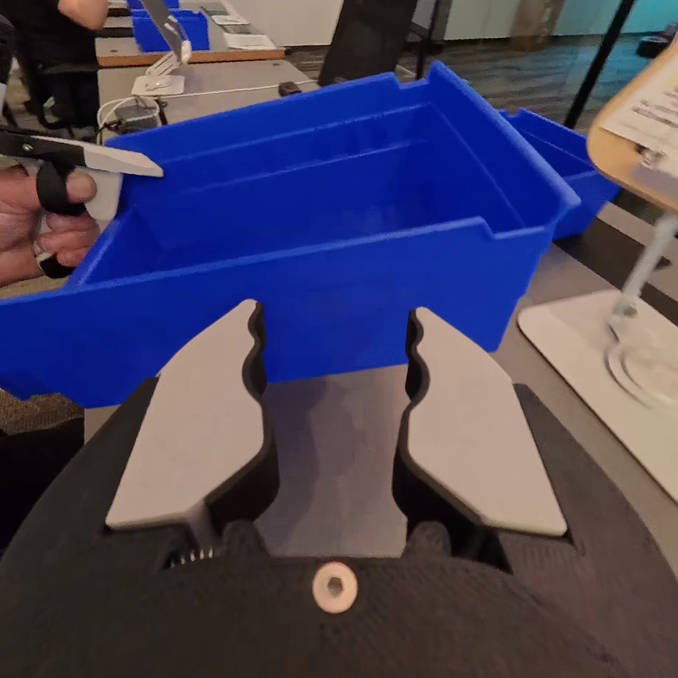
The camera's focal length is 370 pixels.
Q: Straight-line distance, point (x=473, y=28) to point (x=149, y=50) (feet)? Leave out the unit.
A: 16.8
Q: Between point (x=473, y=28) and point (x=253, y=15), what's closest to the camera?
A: point (x=253, y=15)
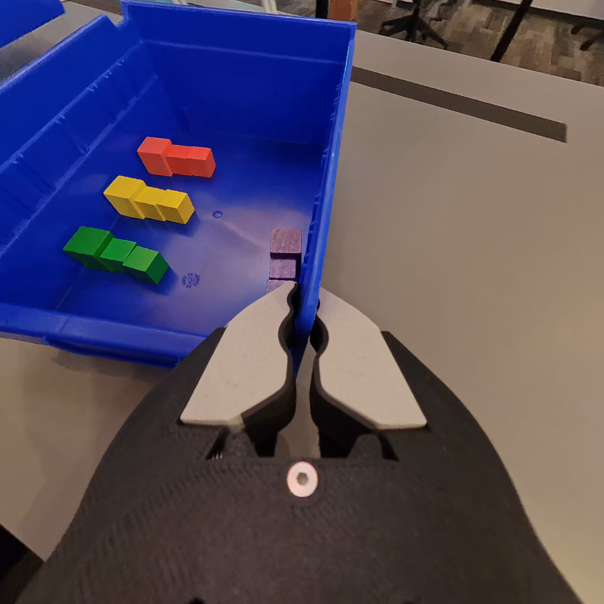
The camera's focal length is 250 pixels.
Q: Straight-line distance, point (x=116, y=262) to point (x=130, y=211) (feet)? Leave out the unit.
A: 0.2
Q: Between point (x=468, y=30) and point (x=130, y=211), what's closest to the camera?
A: point (x=130, y=211)
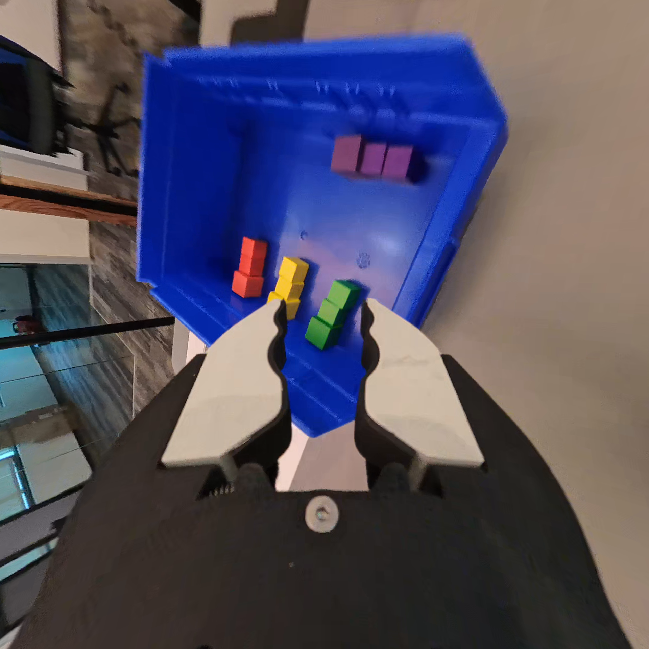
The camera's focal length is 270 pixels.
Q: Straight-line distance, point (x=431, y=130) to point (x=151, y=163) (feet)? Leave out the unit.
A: 0.9
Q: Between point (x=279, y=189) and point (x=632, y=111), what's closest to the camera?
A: point (x=632, y=111)
